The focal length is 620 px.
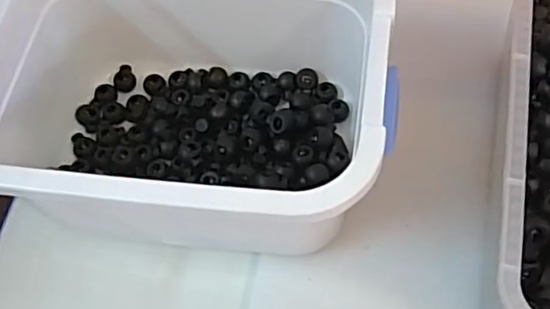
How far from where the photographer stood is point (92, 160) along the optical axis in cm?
46.7

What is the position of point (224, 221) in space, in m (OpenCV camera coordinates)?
(-0.035, 0.046, 0.430)

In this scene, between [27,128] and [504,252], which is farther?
[27,128]

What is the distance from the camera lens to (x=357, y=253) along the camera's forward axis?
1.398 feet

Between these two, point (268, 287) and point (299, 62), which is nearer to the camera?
point (268, 287)

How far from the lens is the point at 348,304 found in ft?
1.348

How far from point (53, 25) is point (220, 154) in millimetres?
144

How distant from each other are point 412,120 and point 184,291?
20.2cm

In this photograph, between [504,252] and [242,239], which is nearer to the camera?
[504,252]

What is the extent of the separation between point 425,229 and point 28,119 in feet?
0.920

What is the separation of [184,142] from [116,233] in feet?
0.267

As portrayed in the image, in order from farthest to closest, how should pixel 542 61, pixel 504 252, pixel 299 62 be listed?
pixel 299 62, pixel 542 61, pixel 504 252

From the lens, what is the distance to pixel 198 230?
0.433 metres

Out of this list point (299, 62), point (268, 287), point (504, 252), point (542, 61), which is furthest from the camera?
point (299, 62)

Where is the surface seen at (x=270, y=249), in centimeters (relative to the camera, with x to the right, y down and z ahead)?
(-0.3, 6.6, 42.6)

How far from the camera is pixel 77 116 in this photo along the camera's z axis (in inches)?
19.29

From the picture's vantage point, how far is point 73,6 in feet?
1.455

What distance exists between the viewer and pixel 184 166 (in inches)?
17.75

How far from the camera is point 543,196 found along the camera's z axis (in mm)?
330

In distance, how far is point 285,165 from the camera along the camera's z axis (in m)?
0.436

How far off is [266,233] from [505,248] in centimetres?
18.2

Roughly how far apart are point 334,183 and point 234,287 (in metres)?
0.141

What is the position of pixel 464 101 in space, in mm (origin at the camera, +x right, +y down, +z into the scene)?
(135, -37, 437)
